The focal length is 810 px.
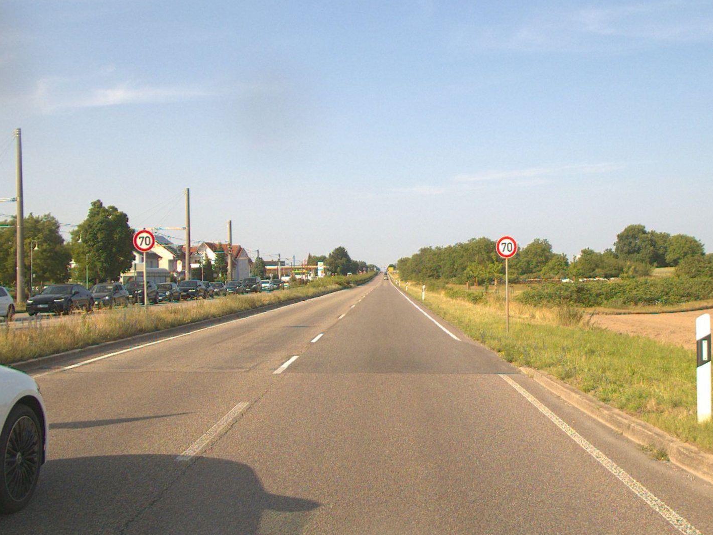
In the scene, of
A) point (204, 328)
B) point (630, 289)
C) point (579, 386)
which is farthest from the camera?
point (630, 289)

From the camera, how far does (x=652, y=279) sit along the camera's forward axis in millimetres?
69627

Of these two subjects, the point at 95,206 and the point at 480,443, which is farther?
the point at 95,206

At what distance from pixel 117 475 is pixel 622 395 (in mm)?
5799

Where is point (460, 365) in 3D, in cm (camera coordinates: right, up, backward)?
(188, -169, -1465)

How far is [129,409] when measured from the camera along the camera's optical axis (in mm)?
9627

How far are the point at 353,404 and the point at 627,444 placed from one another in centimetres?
353

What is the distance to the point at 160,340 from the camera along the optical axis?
793 inches

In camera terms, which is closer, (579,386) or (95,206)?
(579,386)

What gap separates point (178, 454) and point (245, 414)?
2077 mm

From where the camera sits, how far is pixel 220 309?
3065 cm

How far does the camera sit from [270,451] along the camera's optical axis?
7.44 meters

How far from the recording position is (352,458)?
7.22 meters

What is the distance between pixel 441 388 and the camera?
11.5 meters

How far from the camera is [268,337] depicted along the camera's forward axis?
21.2 metres

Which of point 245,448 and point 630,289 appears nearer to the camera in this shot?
point 245,448

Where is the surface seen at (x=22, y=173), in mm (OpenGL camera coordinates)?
(-22885, 6189, -57601)

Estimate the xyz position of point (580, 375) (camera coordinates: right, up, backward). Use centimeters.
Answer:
(315, -145, -1127)

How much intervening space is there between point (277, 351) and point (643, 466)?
1142 centimetres

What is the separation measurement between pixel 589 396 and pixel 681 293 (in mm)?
57512

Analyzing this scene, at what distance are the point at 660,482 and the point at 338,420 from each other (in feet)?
12.3

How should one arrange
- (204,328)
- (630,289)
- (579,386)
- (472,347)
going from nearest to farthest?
(579,386) < (472,347) < (204,328) < (630,289)

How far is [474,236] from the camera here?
22.5 meters
